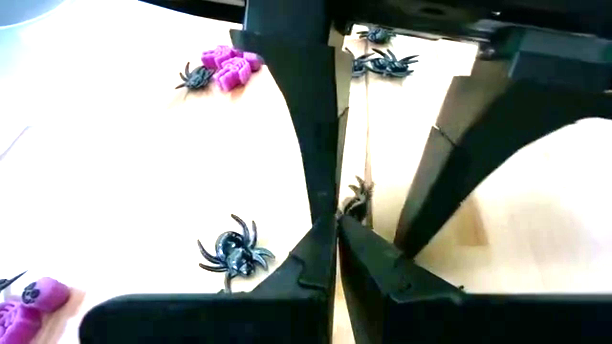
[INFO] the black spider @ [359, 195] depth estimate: 13.8 centimeters
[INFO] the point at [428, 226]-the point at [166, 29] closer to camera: the point at [428, 226]
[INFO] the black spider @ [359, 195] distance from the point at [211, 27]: 20.7 centimeters
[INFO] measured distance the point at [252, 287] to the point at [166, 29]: 24.3 centimeters
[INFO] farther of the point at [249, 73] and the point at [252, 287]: the point at [249, 73]
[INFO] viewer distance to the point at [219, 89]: 20.2 centimeters
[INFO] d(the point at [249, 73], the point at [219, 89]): 2.2 centimeters
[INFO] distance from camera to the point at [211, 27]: 25.8 centimeters
